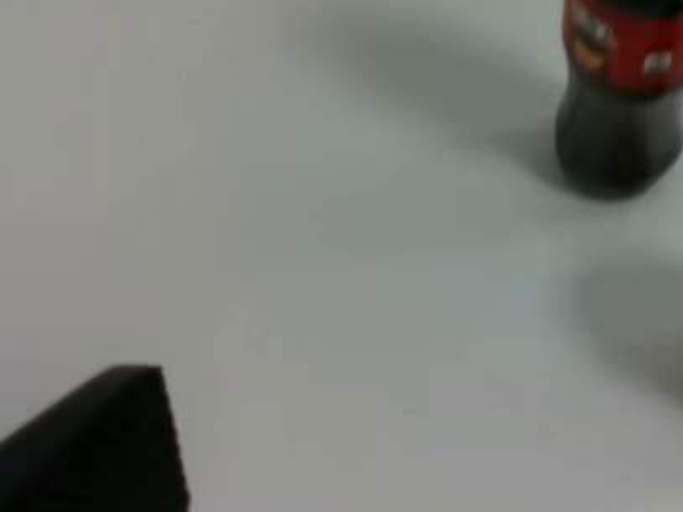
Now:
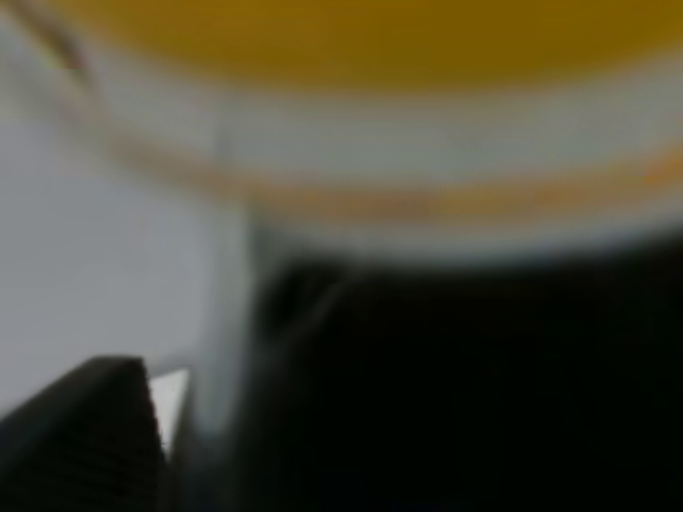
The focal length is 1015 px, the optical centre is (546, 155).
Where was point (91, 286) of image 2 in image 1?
out of view
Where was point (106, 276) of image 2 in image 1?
out of view
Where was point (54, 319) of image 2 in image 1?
out of view
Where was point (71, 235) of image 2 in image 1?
out of view
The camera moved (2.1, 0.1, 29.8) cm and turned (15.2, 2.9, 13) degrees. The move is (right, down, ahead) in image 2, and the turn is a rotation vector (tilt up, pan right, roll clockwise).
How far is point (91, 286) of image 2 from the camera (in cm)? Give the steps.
Same point in image 1: out of view, so can't triangulate
Depth by eye ≈ 25.8 cm
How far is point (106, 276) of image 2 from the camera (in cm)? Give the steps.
Same point in image 1: out of view, so can't triangulate
Depth by eye ≈ 25.8 cm
